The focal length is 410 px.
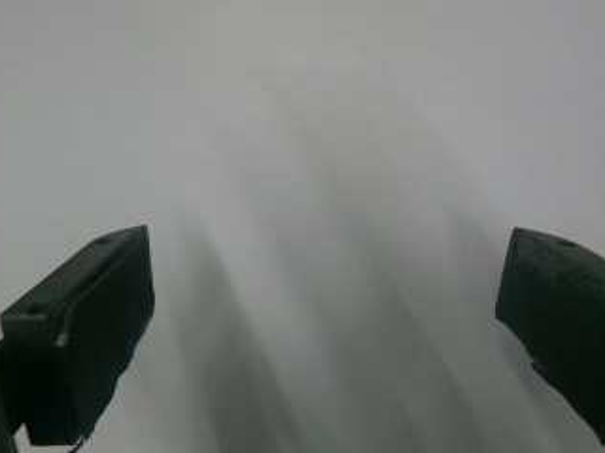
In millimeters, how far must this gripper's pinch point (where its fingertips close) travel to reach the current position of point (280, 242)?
26

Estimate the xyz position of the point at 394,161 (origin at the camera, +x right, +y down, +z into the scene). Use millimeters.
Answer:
(33, -23, 150)

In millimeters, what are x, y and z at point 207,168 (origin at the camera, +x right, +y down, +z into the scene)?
(-34, -21, 146)

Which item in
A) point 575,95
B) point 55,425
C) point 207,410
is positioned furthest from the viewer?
point 575,95

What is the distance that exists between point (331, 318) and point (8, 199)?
119 millimetres

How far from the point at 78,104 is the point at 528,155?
6.71 inches

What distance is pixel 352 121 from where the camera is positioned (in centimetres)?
15.6

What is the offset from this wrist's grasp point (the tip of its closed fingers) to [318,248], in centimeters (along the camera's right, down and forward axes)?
(0.2, 0.1, 2.3)

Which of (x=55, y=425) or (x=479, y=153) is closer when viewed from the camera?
(x=55, y=425)

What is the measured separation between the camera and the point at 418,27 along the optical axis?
0.18m

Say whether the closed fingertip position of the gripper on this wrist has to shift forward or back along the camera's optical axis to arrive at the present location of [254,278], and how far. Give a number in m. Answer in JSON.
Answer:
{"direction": "forward", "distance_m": 0.018}

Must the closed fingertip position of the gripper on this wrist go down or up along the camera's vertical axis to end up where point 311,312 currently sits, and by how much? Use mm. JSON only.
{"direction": "down", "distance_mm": 20}

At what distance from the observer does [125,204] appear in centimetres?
13.9

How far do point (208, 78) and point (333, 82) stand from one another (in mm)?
50

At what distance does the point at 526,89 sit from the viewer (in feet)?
0.54

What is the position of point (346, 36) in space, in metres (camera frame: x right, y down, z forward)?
(0.018, -0.080, 0.173)

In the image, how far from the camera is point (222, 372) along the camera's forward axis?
0.392ft

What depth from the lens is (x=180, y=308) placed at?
4.97 inches

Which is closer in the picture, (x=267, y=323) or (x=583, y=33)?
(x=267, y=323)

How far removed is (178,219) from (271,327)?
0.05 meters

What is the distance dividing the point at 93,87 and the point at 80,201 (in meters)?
0.05

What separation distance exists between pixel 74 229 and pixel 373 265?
0.10 metres

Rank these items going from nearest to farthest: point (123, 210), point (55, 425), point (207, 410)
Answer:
point (55, 425), point (207, 410), point (123, 210)

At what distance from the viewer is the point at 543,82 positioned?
0.17 m

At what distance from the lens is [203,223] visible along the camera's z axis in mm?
138

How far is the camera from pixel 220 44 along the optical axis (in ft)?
0.56

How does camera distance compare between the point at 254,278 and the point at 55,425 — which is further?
the point at 254,278
